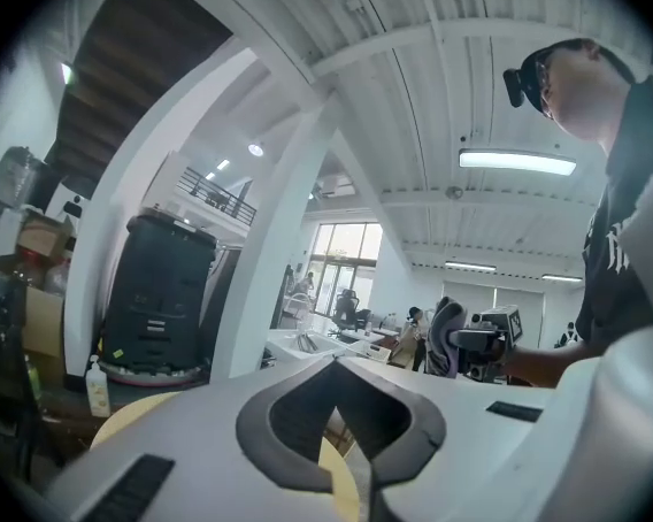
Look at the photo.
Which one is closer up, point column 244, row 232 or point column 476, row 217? point column 476, row 217
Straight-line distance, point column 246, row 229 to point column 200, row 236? about 6.45 meters
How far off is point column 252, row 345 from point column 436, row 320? about 0.98 meters
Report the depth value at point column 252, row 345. about 0.90 meters
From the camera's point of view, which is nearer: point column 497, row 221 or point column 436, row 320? point column 436, row 320
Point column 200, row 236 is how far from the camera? about 0.90 meters
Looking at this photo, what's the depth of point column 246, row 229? about 6.73 meters
